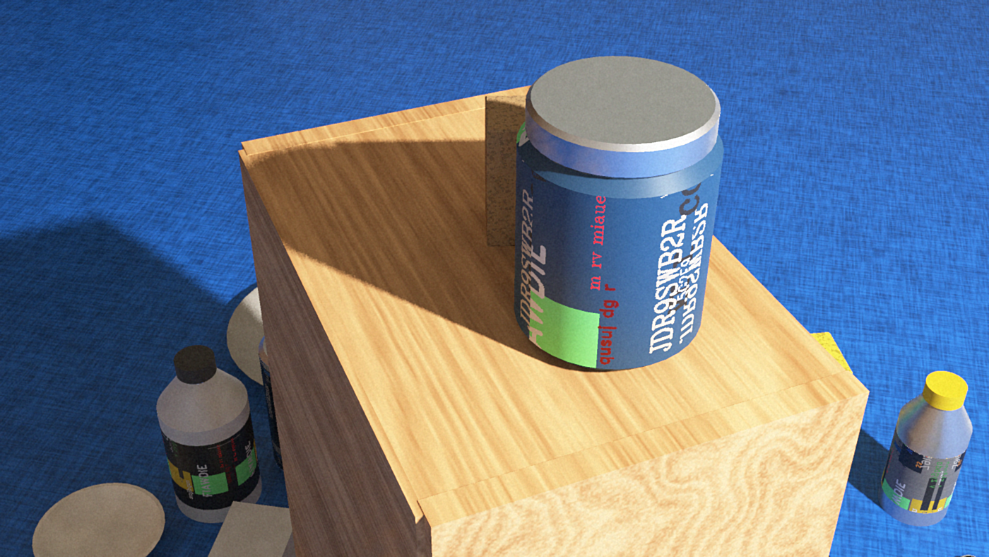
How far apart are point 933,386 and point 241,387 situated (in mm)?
524

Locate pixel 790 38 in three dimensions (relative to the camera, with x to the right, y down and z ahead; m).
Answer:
(0.405, -0.329, 1.673)

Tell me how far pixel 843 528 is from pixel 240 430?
1.569ft

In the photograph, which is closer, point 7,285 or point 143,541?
point 143,541

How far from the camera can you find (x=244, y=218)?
131.7 cm

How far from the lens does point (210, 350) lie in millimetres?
918

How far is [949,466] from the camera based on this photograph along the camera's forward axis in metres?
0.929

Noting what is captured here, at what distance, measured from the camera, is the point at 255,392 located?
1092mm

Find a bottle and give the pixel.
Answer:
(208, 437)

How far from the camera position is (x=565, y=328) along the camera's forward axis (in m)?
0.496

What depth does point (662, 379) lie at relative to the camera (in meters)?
0.506

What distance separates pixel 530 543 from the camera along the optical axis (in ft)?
1.536

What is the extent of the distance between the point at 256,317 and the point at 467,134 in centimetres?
54.5

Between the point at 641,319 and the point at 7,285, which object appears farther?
the point at 7,285

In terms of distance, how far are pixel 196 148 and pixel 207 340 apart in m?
0.361

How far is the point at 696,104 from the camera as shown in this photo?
46.8 cm

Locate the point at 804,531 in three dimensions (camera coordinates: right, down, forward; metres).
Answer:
(0.137, 0.112, 0.539)

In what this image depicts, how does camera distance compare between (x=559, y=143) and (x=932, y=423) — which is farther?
(x=932, y=423)
